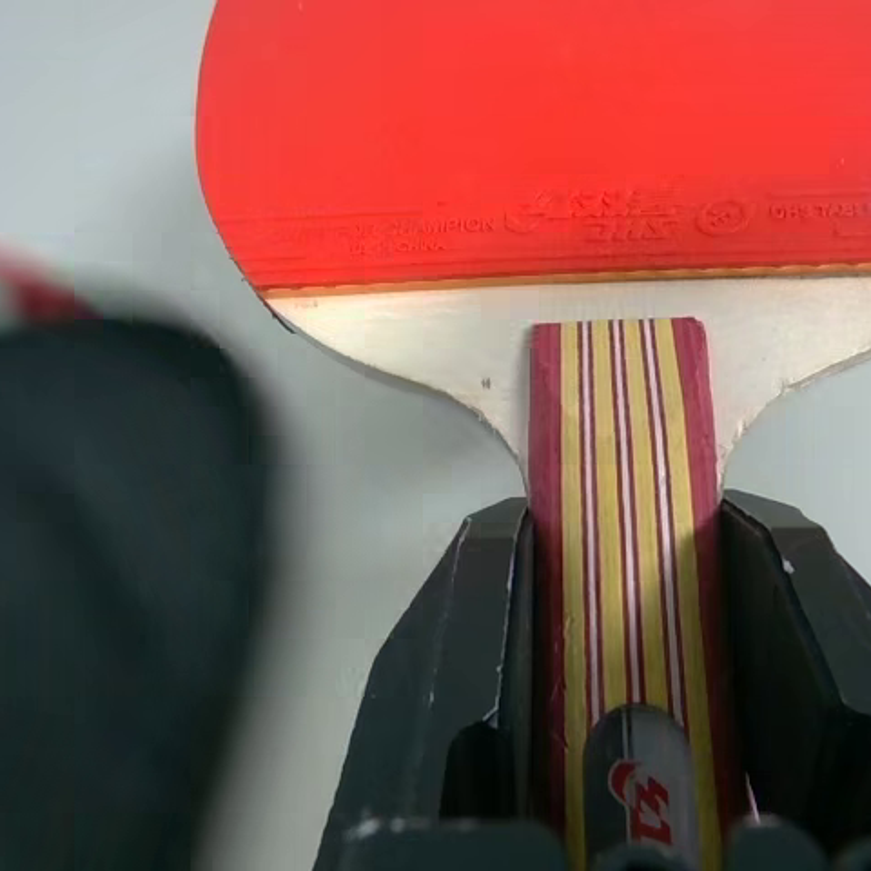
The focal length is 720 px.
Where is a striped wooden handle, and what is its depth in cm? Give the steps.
Pixel: (625, 489)
Opposite edges: (543, 602), (719, 592)
Span in pixels = sqrt((719 - 543)**2 + (602 - 592)**2) = 176 px
True span ~ 2.1 cm
Distance from the camera = focal length * true span / span in pixels = 720 * 2.1 / 176 = 8.6 cm
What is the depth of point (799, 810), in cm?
6.5
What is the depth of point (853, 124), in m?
0.115
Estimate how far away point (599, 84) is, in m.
0.118
